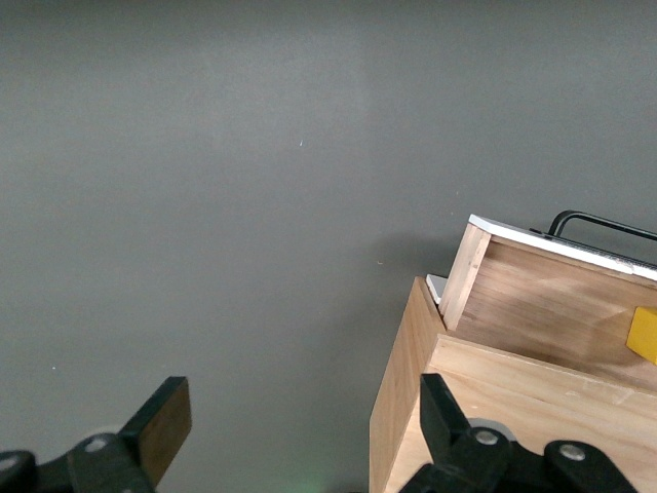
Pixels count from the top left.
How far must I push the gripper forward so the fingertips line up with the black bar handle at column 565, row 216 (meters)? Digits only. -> 0.250
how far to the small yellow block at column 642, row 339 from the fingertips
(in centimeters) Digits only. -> 43.6
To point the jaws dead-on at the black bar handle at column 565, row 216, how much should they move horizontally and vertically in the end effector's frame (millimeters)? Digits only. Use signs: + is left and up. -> [-250, 76]
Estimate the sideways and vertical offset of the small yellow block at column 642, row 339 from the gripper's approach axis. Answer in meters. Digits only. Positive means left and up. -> [-0.346, -0.056]
